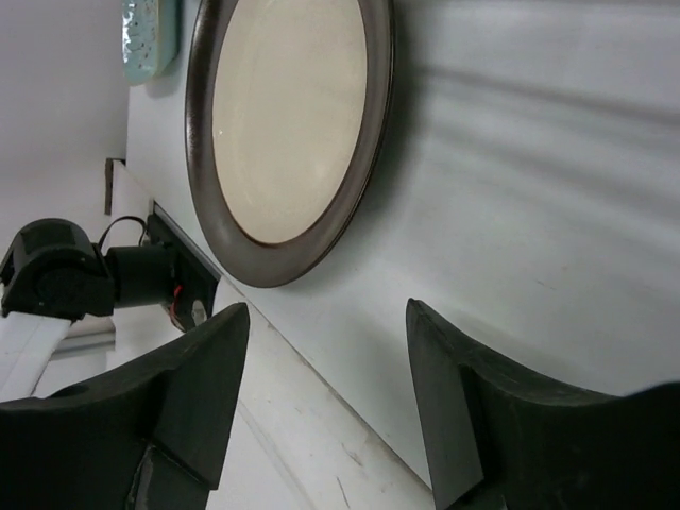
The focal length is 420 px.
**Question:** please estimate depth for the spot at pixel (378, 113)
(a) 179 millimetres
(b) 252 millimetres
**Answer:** (a) 179 millimetres

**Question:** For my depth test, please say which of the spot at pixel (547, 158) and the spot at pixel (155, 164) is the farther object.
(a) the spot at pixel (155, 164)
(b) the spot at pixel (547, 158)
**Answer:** (a) the spot at pixel (155, 164)

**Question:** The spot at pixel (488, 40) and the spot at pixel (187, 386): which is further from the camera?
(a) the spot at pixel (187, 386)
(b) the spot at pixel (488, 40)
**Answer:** (b) the spot at pixel (488, 40)

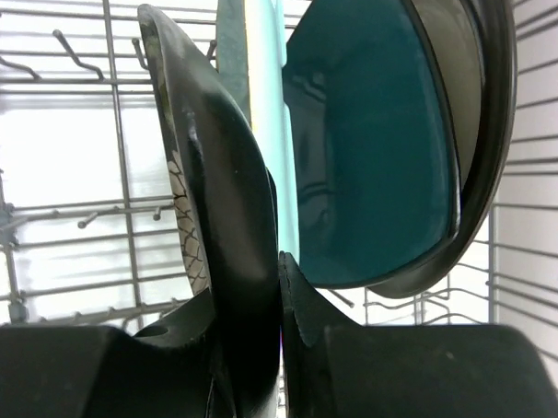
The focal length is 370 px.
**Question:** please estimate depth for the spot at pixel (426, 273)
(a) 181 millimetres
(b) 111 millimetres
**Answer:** (a) 181 millimetres

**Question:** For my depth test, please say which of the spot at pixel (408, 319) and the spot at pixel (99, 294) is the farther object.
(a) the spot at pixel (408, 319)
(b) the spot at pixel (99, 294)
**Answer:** (a) the spot at pixel (408, 319)

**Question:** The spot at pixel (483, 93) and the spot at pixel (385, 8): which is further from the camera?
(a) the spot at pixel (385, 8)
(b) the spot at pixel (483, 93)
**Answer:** (a) the spot at pixel (385, 8)

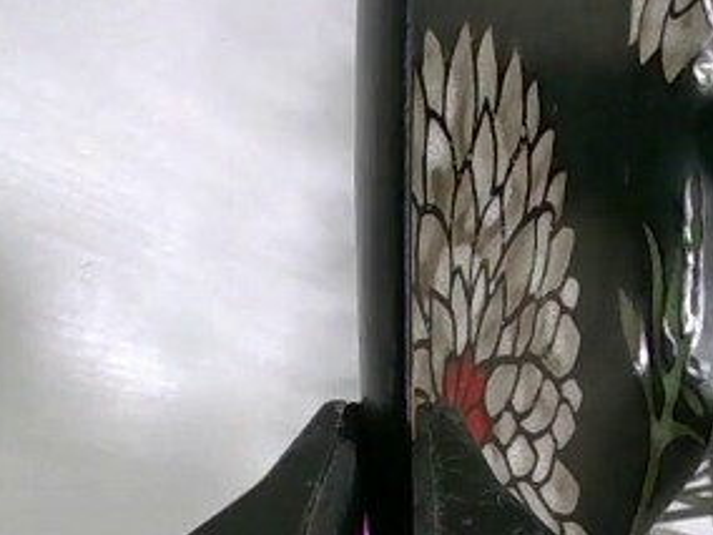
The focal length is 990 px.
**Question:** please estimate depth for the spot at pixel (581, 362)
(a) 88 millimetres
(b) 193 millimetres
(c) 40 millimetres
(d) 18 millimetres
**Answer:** (b) 193 millimetres

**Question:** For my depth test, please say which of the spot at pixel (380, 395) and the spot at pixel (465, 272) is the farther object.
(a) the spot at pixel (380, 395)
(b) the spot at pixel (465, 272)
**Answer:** (b) the spot at pixel (465, 272)

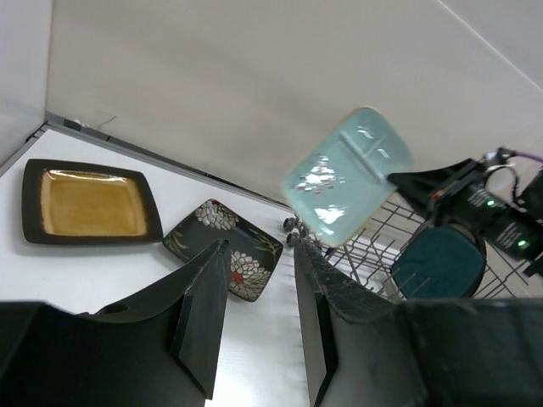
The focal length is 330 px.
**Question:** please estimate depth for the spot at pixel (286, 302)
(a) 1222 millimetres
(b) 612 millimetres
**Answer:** (b) 612 millimetres

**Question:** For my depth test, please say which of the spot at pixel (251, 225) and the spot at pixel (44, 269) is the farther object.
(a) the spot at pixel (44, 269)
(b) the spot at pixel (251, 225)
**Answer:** (b) the spot at pixel (251, 225)

